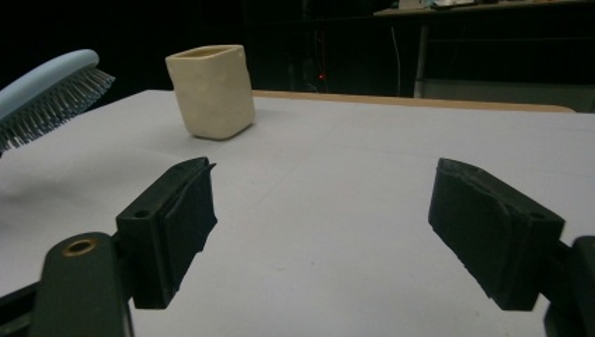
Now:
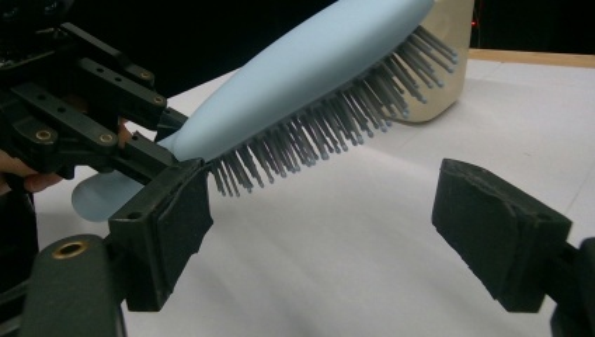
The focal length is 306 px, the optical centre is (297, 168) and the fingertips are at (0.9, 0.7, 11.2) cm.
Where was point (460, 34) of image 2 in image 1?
[240, 80]
